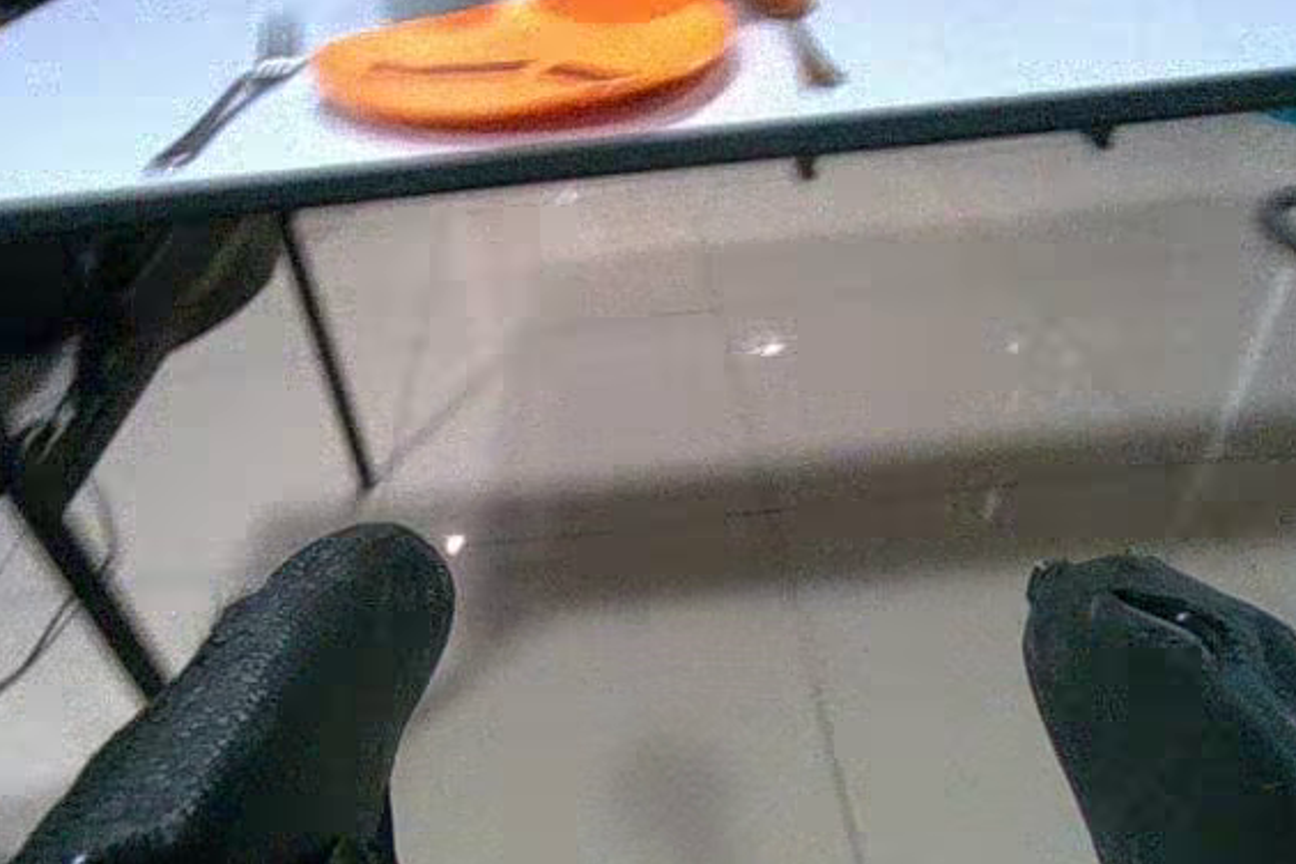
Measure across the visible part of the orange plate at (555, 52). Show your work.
Physical span ≈ 22.1 cm
Endpoints: (332, 102), (730, 14)
Span in pixels = √((730 − 332)² + (102 − 14)²) = 408 px
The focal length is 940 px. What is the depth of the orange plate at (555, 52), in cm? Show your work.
Depth = focal length × physical span / span in pixels = 940 × 22.1 / 408 = 50.9 cm
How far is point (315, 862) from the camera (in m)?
0.07
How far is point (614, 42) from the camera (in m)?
0.53
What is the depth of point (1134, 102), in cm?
43.7
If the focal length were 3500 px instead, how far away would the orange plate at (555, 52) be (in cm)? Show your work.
Depth = focal length × physical span / span in pixels = 3500 × 22.1 / 408 = 189.6 cm
